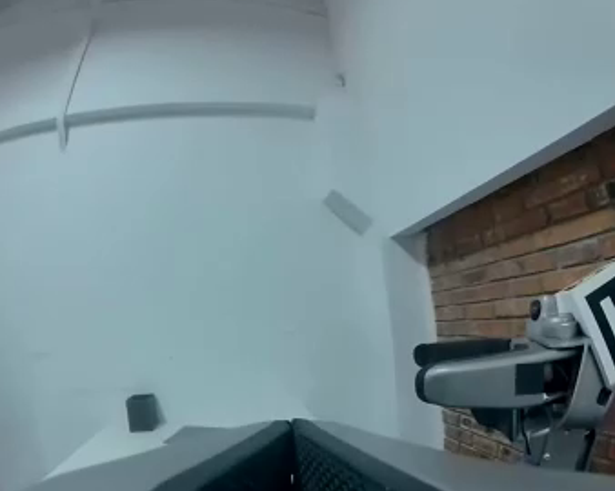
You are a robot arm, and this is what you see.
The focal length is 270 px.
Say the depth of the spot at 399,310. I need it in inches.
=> Roughly 42.9 inches.
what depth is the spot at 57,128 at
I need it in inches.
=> 40.6 inches or so.
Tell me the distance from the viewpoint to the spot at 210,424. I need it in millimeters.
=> Around 916 millimeters.
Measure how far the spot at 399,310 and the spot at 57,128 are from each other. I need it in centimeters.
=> Estimated: 182.0 centimeters.
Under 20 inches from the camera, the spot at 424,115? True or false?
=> False
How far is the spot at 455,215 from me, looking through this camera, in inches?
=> Approximately 39.0 inches.
